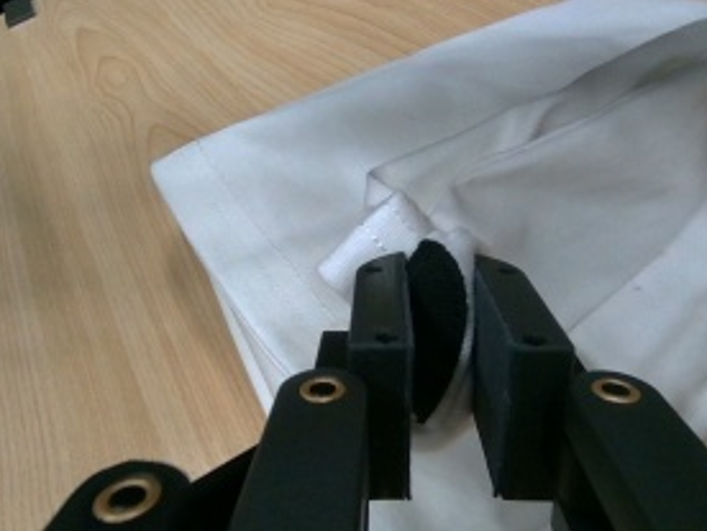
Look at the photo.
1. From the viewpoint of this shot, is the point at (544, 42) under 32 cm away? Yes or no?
Yes
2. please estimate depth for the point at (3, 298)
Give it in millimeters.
227
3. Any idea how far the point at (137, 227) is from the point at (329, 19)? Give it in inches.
6.0
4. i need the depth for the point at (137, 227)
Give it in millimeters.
232
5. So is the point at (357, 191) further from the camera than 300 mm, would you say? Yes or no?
No
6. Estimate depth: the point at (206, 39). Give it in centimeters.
31.9
